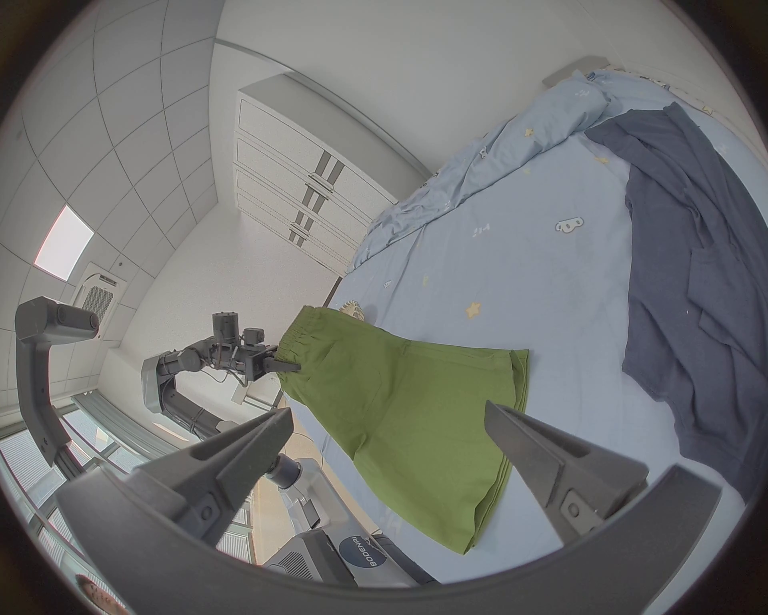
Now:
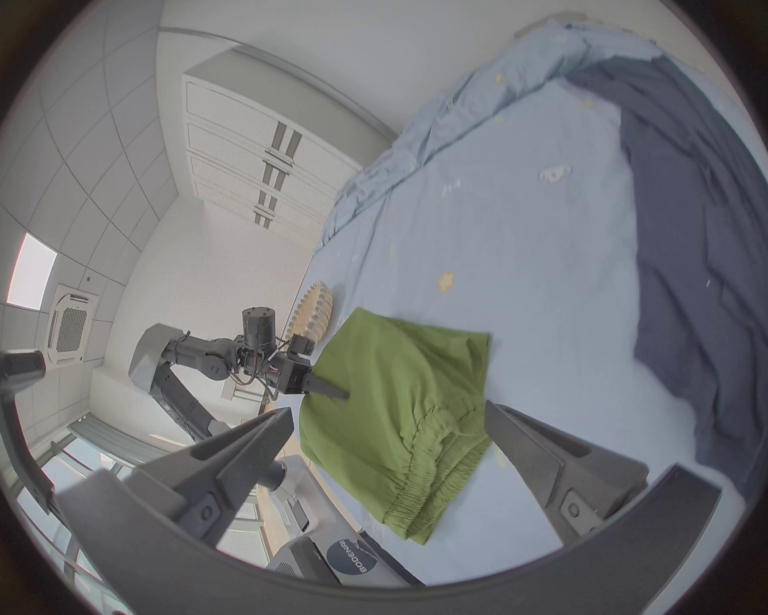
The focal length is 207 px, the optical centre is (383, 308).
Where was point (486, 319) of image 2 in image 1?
[505, 341]
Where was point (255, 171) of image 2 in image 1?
[296, 192]
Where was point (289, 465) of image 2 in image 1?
[304, 466]
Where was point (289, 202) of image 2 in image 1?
[324, 225]
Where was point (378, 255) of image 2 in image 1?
[411, 283]
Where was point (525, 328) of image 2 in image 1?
[535, 349]
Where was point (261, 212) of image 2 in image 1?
[296, 231]
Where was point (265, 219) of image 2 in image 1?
[299, 237]
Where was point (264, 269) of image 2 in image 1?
[291, 284]
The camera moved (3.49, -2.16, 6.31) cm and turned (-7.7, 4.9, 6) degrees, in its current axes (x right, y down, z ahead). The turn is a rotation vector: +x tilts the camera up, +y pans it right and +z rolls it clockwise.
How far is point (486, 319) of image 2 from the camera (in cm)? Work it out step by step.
Same point in image 1: (505, 341)
Lens distortion: too large to triangulate
Estimated depth ≈ 24.1 cm
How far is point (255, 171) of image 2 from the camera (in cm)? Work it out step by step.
Same point in image 1: (296, 192)
Lens distortion: too large to triangulate
Estimated depth ≈ 137.3 cm
